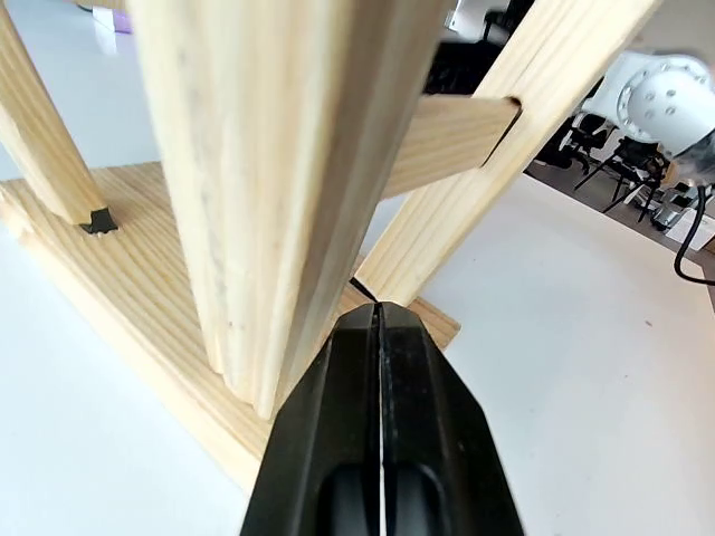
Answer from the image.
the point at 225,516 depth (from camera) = 12.3 cm
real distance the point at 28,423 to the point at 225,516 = 8.1 cm
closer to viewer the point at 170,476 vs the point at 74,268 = the point at 170,476
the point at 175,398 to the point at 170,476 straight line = 2.8 cm
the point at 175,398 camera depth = 13.7 cm
